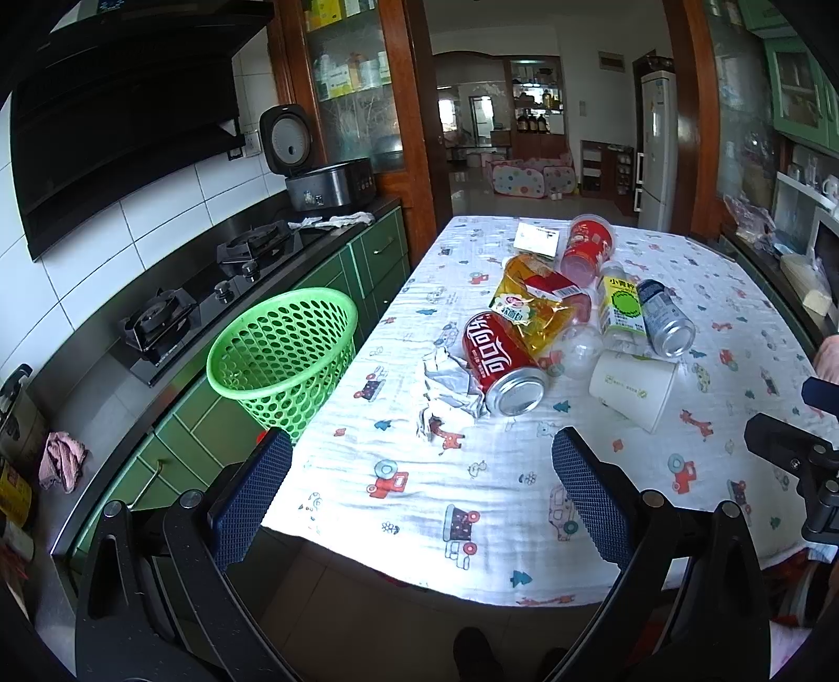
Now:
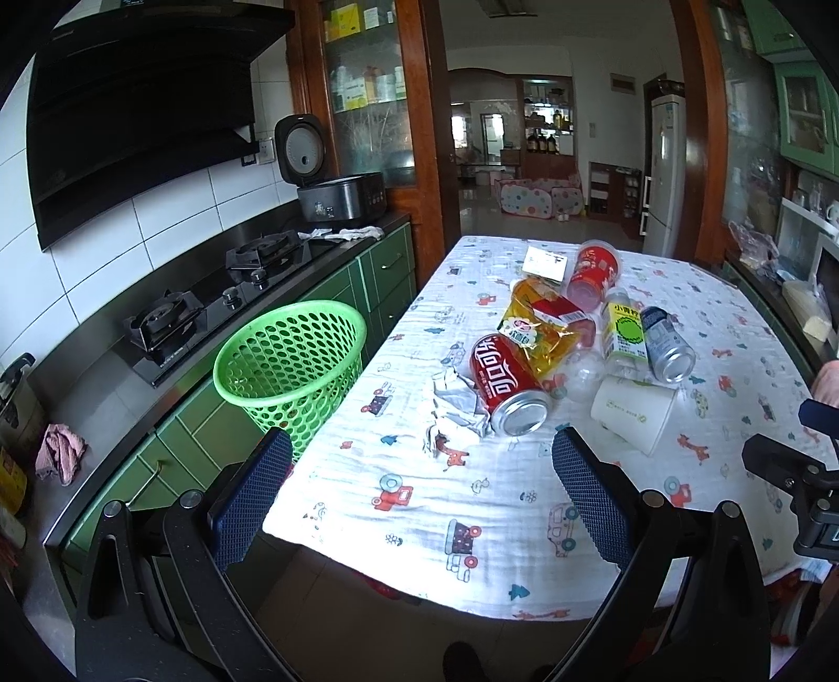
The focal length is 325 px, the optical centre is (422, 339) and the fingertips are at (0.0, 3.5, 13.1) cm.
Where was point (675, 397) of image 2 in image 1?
[675, 372]
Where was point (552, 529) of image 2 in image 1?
[554, 512]
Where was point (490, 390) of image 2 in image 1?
[483, 369]
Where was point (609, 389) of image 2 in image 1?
[607, 364]
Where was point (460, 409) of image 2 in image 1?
[453, 390]
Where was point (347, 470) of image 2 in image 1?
[341, 458]
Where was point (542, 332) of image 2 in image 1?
[535, 308]
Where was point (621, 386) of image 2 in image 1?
[620, 361]
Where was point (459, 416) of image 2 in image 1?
[452, 397]
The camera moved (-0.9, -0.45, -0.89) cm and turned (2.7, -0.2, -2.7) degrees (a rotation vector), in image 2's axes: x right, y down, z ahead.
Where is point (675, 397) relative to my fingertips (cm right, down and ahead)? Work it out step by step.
Match in image 1: (675, 372)
Lens distortion: too large to triangulate
Depth ≈ 23.4 cm
Right of the camera ≈ 23.9 cm
Down from the camera ≈ 5.6 cm
From the fingertips = (right, down, depth) − fingertips = (23.9, 5.6, 23.4) − (0.0, 3.5, 13.1) = (23.9, 2.1, 10.3) cm
Between the fingers? no
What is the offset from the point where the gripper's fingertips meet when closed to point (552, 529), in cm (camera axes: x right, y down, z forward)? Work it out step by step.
Match in image 1: (554, 512)
Lens distortion: too large to triangulate
Depth ≈ 22.8 cm
Right of the camera ≈ 11.3 cm
Down from the camera ≈ 16.4 cm
From the fingertips = (right, down, depth) − fingertips = (11.3, 16.4, 22.8) − (0.0, 3.5, 13.1) = (11.3, 12.9, 9.7) cm
Between the fingers? no
